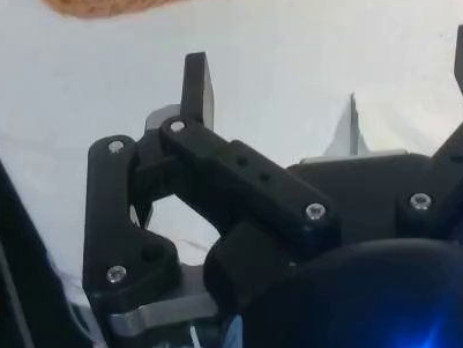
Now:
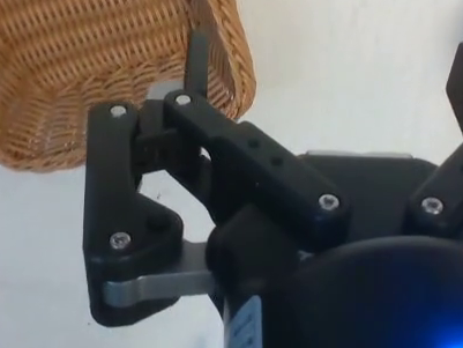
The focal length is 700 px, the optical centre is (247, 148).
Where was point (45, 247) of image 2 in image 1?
[88, 110]
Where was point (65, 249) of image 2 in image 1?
[106, 113]
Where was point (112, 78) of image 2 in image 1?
out of view
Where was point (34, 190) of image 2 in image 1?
[79, 49]
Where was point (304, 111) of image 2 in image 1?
out of view
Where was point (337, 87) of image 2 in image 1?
out of view
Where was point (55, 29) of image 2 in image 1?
out of view
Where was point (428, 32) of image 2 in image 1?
out of view
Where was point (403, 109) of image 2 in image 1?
out of view
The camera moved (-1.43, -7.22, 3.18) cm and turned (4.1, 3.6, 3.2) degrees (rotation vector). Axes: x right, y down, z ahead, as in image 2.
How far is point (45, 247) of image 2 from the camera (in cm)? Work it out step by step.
Match in image 1: (88, 110)
Lens distortion: small
Corrected for the turn = (88, 110) rotated by (-4.1, -3.6, -3.2) degrees = (41, 170)
Shift in y = 170 - 247 = -77 px
Pixels from centre = 170 - 148 = 22 px
Depth = (focal length * move down - pixels from centre * move ahead) / shift = (700 * (-7.22) - 22 * 3.18) / (-77) = (-5054 - 69.96) / (-77) = -5123.96 / (-77) = 66.5 cm
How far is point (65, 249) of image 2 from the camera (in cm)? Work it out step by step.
Match in image 1: (106, 113)
Lens distortion: small
Corrected for the turn = (106, 113) rotated by (-4.1, -3.6, -3.2) degrees = (59, 172)
Shift in y = 172 - 249 = -77 px
Pixels from centre = 172 - 148 = 24 px
Depth = (focal length * move down - pixels from centre * move ahead) / shift = (700 * (-7.22) - 24 * 3.18) / (-77) = (-5054 - 76.32) / (-77) = -5130.32 / (-77) = 66.6 cm
